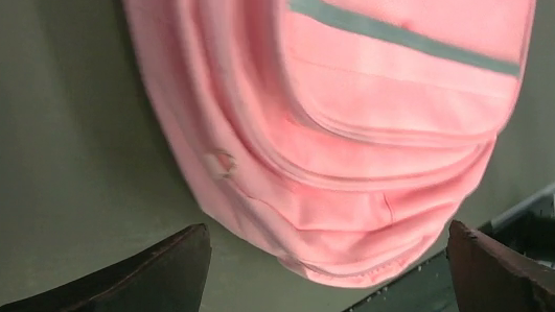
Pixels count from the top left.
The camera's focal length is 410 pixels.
how far ahead along the gripper direction is the bag at pixel (x=333, y=71)
(in inches)
That'd be 3.2 inches.
